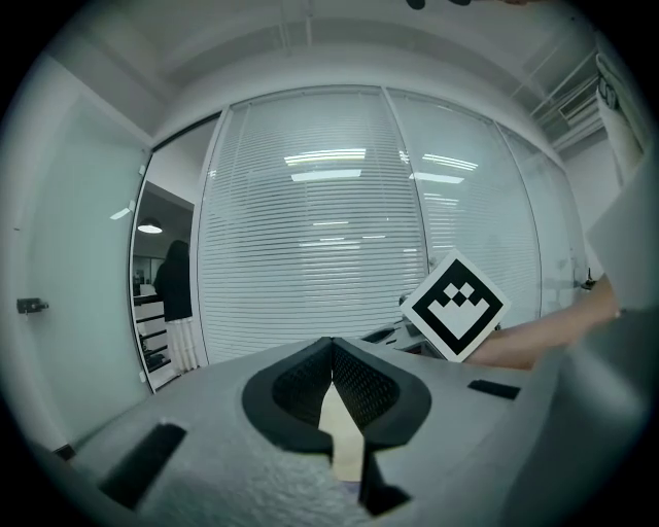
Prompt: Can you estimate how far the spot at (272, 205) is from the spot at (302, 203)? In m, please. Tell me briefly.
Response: The distance separating the spot at (302, 203) and the spot at (272, 205) is roughly 0.140 m.

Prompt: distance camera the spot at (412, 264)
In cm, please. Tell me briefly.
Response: Relative to the camera, the spot at (412, 264) sits at a depth of 62.2 cm.

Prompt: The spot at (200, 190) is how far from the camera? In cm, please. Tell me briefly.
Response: In this image, the depth of the spot at (200, 190) is roughly 66.1 cm.

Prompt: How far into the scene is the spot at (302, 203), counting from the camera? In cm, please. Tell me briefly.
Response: From the lens, the spot at (302, 203) is about 66.0 cm away.

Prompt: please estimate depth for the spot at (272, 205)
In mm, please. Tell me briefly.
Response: From where the picture was taken, the spot at (272, 205) is about 663 mm away.

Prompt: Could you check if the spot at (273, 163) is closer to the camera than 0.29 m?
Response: No.

